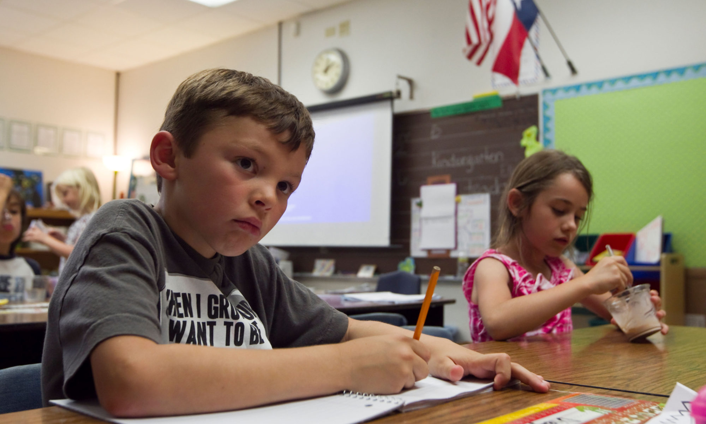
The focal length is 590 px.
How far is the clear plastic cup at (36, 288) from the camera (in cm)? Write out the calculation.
Endpoints: (36, 275), (36, 302)
Real size ≈ 10.8 cm
Apparent size = 302 − 275 = 27 px
Depth = focal length × real size / apparent size = 590 × 10.8 / 27 = 236.0 cm
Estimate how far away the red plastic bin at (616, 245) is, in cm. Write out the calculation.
Endpoints: (585, 264), (635, 234)
Real size ≈ 34.0 cm
Apparent size = √((635 − 585)² + (264 − 234)²) = 58 px
Depth = focal length × real size / apparent size = 590 × 34.0 / 58 = 345.9 cm
